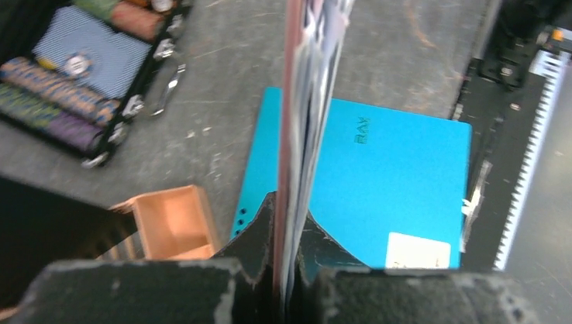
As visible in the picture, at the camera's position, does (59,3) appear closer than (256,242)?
No

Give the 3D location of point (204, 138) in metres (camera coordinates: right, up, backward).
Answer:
(-0.123, 0.036, -0.504)

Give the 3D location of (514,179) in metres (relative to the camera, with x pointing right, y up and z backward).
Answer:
(0.326, -0.025, -0.473)

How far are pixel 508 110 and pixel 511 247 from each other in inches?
7.77

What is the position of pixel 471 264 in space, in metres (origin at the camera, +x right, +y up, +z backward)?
(0.256, -0.141, -0.459)

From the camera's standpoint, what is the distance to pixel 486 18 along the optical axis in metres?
0.510

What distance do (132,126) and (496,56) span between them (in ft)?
1.842

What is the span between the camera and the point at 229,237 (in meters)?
0.482

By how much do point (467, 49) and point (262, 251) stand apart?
546 millimetres

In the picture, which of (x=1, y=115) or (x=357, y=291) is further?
(x=1, y=115)

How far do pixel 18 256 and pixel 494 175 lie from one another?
0.598 metres

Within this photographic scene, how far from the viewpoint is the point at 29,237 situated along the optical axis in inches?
13.40

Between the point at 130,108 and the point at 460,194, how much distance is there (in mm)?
482

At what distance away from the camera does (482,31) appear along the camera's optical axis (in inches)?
19.98

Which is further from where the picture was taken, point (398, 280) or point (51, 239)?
point (51, 239)

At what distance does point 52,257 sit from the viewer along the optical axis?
1.304 ft

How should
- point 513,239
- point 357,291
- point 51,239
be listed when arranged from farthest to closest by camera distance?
point 513,239 → point 51,239 → point 357,291

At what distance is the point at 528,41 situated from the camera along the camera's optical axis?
0.489 m

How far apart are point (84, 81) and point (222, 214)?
28.5 cm

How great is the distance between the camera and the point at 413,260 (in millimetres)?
446

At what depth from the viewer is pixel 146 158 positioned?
50.3 cm

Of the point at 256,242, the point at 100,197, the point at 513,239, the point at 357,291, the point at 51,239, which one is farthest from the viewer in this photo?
the point at 100,197

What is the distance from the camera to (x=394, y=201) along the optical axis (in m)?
0.465
